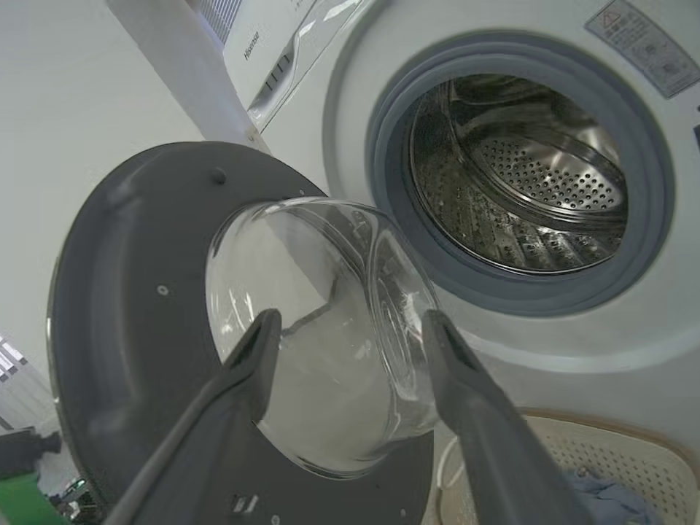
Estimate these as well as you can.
Q: Need to know if the point at <423, 236> is further from the camera than the point at <395, 131>. True or false?
A: True
Q: I want to know how far the point at <395, 131> is from the point at <488, 61>. (in centimeters)
A: 13.7
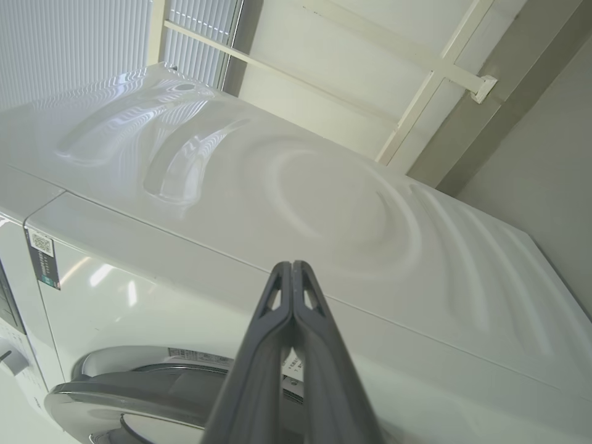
Q: Need to know if the point at <97, 143> is further from the camera than the point at <591, 129>. True or false?
A: False
Q: I want to know how far the point at <21, 249> is from the point at <22, 341>. (in centimeters)
A: 18.0
